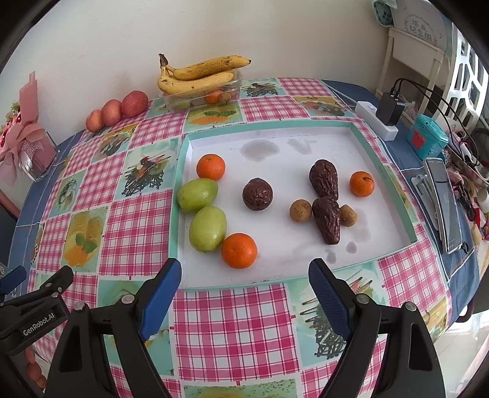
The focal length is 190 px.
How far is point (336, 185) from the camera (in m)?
0.21
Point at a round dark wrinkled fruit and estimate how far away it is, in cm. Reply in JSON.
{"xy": [257, 192], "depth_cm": 20.3}
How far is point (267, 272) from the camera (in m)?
0.19
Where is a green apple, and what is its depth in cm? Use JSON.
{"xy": [209, 223], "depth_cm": 18.5}
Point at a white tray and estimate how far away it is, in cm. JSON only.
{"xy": [287, 245], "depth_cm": 20.1}
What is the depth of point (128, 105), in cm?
36.1
